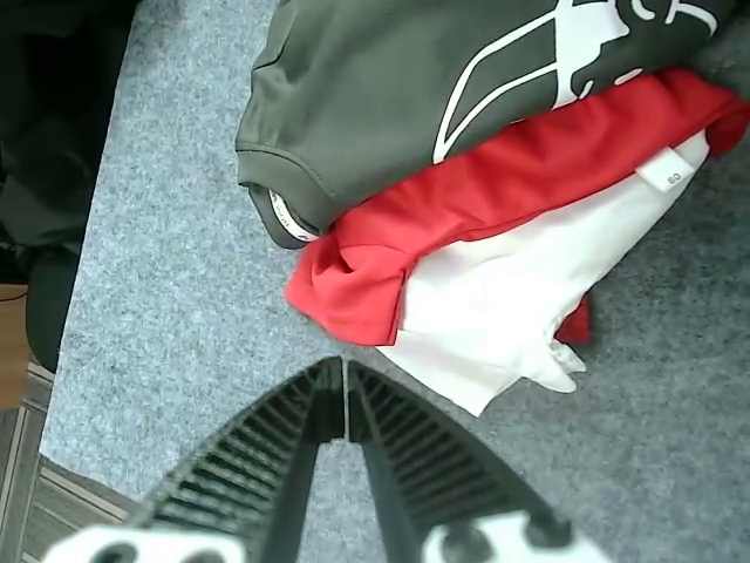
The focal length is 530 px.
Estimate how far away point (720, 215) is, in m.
0.251
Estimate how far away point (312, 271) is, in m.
0.293
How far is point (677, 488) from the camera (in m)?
0.255
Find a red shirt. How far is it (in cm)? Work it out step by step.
Position in the image: (470, 211)
Edge pixels: (306, 313), (707, 83)
Apparent span = sqrt((707 - 306)^2 + (313 - 83)^2) = 462 px
Actual span: about 22.1 cm
Depth = focal length * actual span / apparent span = 530 * 22.1 / 462 = 25.4 cm
